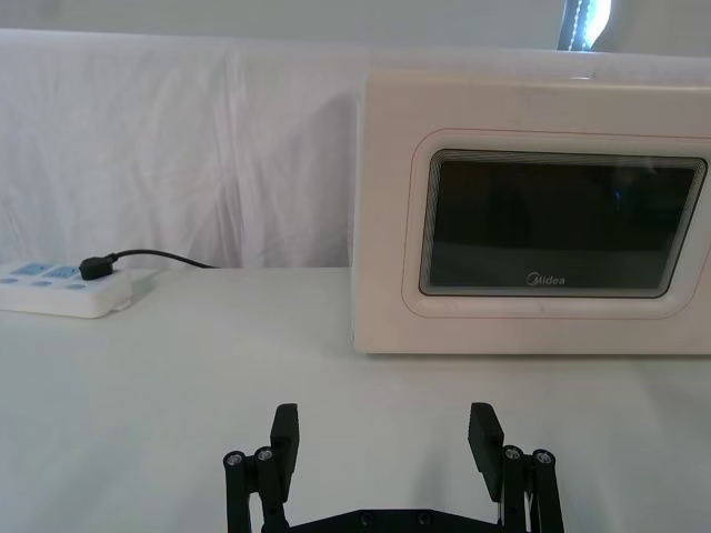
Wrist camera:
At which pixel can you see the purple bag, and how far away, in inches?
This image doesn't seem to have a purple bag in it.
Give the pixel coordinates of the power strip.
(62, 289)
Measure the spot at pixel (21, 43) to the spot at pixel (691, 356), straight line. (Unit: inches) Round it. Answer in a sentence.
The distance from the spot at pixel (21, 43) to the spot at pixel (691, 356) is 34 inches.
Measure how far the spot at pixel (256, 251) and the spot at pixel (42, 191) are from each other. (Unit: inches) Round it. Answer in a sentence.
The spot at pixel (42, 191) lies at a distance from the spot at pixel (256, 251) of about 12 inches.
